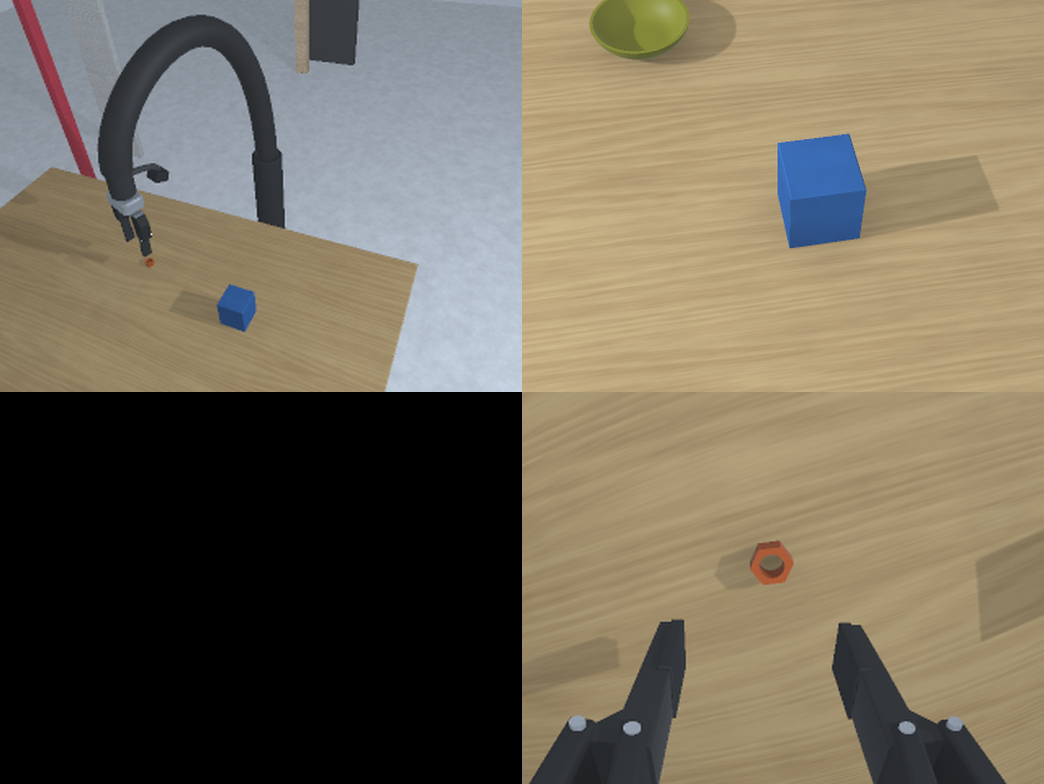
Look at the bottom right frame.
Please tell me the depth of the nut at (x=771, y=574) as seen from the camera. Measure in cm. About 21.3 cm from the camera.
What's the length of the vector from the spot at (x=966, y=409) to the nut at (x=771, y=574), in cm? 13.5 cm
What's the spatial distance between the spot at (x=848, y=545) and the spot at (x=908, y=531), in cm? The distance is about 3.4 cm.
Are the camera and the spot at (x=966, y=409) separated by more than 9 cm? Yes
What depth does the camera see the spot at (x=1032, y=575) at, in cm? Its depth is about 23.3 cm.
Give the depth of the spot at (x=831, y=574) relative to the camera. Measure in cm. Looks like 22.1 cm.
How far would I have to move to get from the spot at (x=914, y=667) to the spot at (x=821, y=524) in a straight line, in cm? About 11.6 cm apart.
